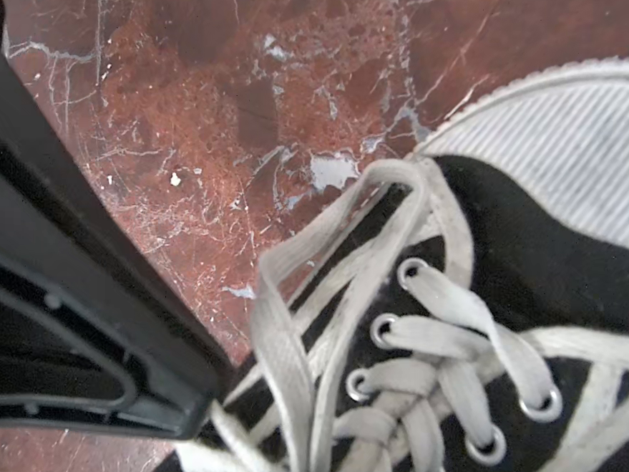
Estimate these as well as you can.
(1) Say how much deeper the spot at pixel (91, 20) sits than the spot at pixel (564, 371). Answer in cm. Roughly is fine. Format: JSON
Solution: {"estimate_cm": 17}
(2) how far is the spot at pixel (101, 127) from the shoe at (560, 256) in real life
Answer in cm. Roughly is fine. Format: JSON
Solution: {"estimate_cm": 23}
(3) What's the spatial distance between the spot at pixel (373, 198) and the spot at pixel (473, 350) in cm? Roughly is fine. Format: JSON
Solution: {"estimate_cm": 5}
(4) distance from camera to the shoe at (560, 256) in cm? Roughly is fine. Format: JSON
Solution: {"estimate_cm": 12}
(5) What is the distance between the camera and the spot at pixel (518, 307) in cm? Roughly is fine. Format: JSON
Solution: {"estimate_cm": 12}
